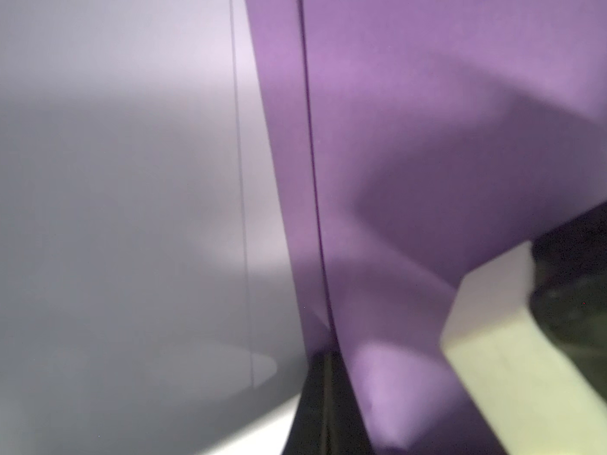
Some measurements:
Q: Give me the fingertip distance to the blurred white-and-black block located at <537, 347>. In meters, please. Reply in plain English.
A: The gap from the gripper tips to the blurred white-and-black block located at <537, 347> is around 0.064m.
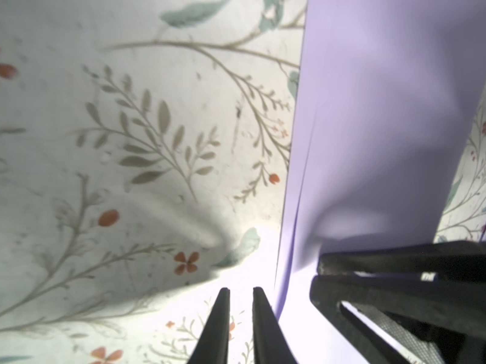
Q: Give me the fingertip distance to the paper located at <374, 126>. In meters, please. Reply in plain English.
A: The gap from the gripper tips to the paper located at <374, 126> is around 0.111m.
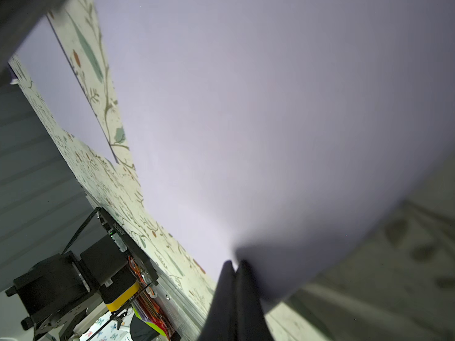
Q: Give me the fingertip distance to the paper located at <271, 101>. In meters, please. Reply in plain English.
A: The gap from the gripper tips to the paper located at <271, 101> is around 0.079m.
